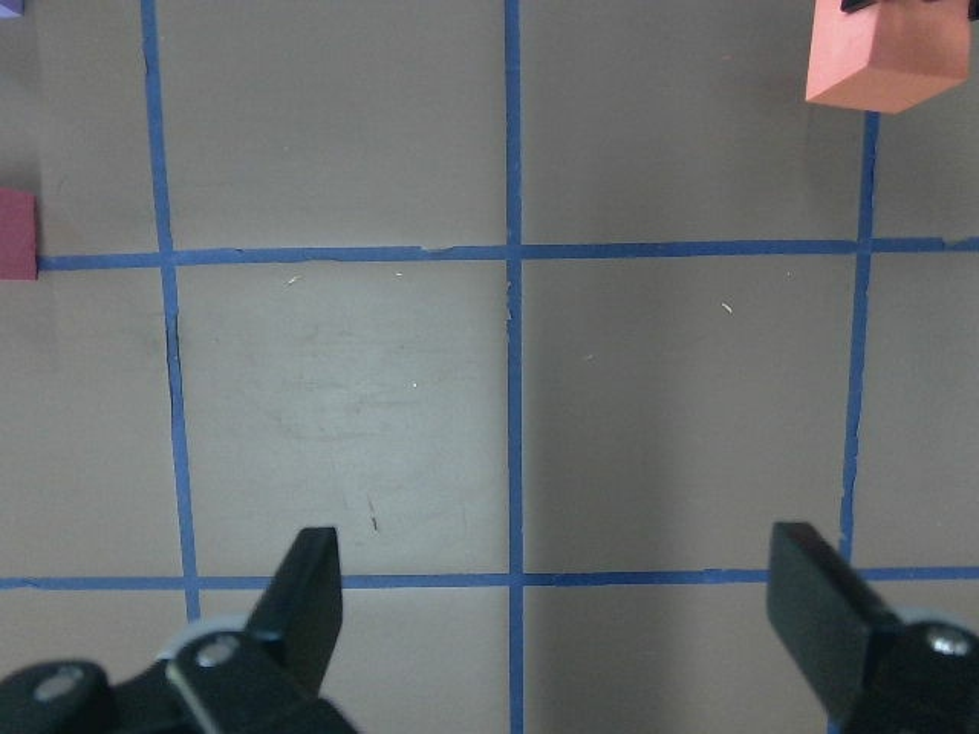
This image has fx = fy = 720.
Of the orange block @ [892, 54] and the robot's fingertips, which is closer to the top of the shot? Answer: the orange block @ [892, 54]
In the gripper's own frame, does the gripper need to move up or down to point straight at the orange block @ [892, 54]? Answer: up
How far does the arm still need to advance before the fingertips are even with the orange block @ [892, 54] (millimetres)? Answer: 217
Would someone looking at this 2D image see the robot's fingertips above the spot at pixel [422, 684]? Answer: yes
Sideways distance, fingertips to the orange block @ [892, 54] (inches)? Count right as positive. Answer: 6.7
